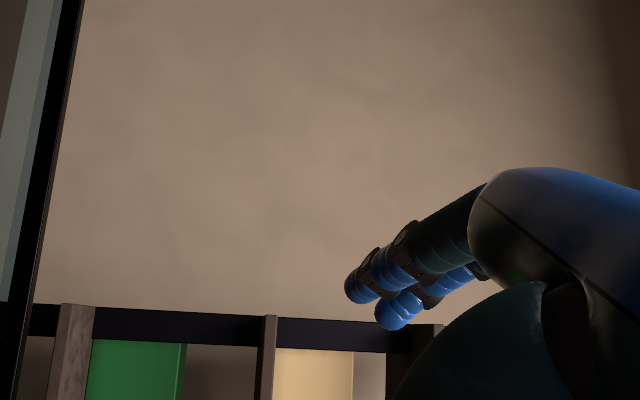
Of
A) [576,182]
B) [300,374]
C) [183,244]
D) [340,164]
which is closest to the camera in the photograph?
[576,182]

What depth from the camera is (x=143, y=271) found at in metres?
2.046

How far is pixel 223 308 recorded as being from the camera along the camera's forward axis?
6.743 feet

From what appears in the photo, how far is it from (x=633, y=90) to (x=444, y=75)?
91.8 centimetres

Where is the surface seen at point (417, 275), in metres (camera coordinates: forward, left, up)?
(0.172, -0.031, -0.024)

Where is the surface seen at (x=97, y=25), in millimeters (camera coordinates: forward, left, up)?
(2243, 922, 723)

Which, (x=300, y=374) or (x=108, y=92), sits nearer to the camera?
(x=300, y=374)

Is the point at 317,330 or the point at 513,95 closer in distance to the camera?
the point at 317,330

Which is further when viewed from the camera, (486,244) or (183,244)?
(183,244)

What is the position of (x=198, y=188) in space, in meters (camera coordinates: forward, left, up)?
(2.146, 0.482, 0.046)

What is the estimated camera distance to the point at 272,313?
207.6 centimetres

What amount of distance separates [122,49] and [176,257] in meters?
0.896

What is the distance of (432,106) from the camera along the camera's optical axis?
2367 millimetres

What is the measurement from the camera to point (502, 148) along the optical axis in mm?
2367

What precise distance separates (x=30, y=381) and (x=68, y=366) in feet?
2.960

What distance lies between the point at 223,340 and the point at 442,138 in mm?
1377

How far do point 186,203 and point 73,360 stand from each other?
97.0 cm

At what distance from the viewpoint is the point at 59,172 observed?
2087 mm

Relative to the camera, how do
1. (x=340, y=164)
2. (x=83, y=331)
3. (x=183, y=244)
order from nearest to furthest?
(x=83, y=331) → (x=183, y=244) → (x=340, y=164)

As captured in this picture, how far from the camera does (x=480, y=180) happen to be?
2.319 metres

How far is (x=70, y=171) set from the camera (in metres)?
2.094

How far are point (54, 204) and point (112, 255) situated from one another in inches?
11.69

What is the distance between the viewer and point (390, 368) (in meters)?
1.626
